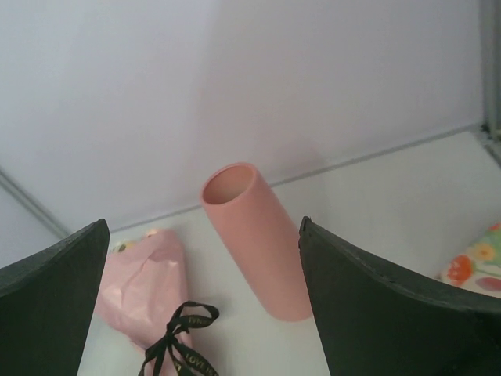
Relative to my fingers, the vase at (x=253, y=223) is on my right.
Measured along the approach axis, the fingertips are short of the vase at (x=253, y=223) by 15.8 cm.
